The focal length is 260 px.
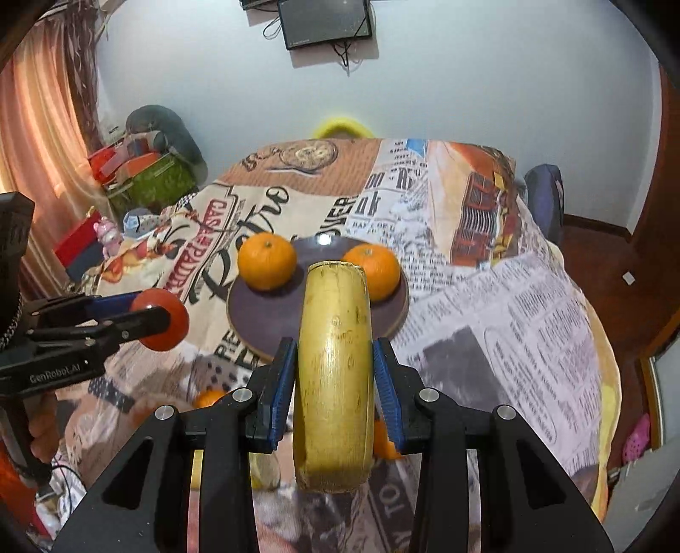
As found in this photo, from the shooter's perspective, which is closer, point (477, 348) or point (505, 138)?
point (477, 348)

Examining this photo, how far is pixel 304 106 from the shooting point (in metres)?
1.103

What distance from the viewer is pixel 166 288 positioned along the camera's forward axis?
0.331 metres

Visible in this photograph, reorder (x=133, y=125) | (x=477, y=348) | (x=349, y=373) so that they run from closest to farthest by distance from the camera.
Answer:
(x=349, y=373), (x=477, y=348), (x=133, y=125)

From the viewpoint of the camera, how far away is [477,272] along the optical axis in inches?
10.90

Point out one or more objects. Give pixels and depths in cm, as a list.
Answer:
- plate [264, 315]: 27.4 cm

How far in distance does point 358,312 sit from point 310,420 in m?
0.051

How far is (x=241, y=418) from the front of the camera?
68 millimetres

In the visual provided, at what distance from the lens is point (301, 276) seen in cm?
31.2

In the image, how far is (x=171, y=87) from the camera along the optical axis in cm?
103.1

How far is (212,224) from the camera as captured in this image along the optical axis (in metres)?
0.447

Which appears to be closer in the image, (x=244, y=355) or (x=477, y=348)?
(x=477, y=348)

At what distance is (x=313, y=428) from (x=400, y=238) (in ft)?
0.968

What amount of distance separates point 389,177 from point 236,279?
1.015 ft

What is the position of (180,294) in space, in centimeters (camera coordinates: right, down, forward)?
(-21.6, 1.8, 32.9)

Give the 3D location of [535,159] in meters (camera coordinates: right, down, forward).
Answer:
(1.079, -0.650, 0.970)

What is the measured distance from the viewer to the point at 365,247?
0.268 metres

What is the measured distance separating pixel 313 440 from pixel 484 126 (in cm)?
141.0
